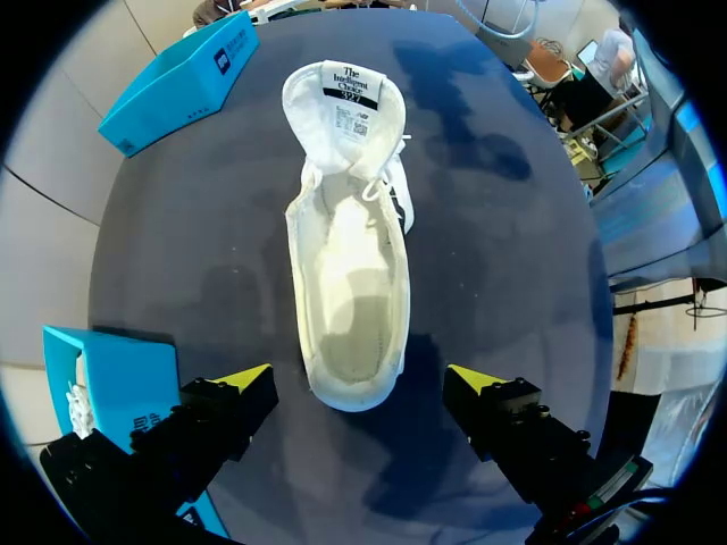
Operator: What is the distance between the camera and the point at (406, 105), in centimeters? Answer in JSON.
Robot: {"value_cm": 29}
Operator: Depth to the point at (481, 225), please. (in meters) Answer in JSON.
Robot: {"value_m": 0.25}
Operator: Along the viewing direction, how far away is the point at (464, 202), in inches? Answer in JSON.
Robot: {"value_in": 10}
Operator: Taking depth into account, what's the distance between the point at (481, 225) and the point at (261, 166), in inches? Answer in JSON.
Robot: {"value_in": 11}
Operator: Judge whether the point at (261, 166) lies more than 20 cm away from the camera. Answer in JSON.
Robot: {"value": true}
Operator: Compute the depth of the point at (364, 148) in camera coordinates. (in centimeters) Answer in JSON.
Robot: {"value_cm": 15}
